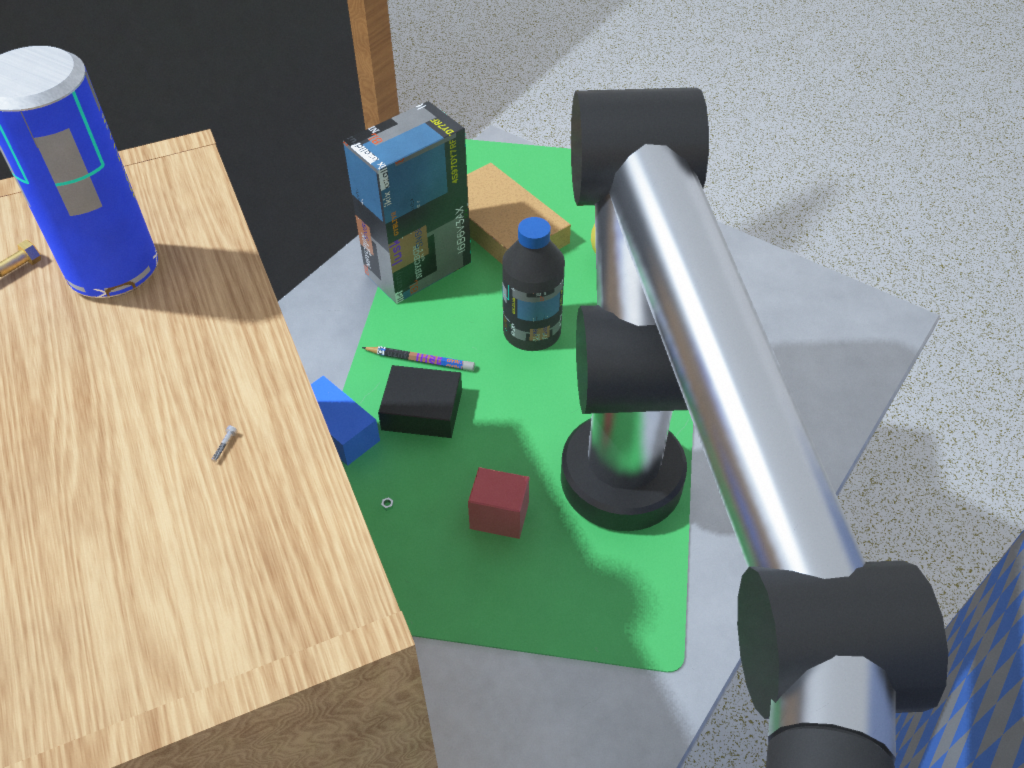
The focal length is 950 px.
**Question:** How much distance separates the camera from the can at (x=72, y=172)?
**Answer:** 0.483 meters.

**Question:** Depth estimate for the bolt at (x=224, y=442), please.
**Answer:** 0.482 meters.

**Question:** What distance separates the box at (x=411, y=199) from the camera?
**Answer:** 0.931 meters.

